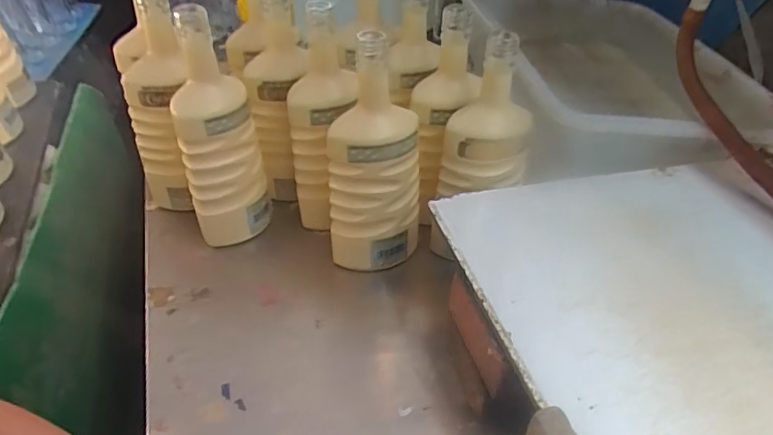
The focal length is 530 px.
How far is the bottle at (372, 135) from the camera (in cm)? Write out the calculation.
Edges: (372, 30), (372, 271)
Real size ≈ 25.6 cm
Apparent size = 271 - 30 = 241 px
Depth = focal length * real size / apparent size = 530 * 25.6 / 241 = 56.3 cm
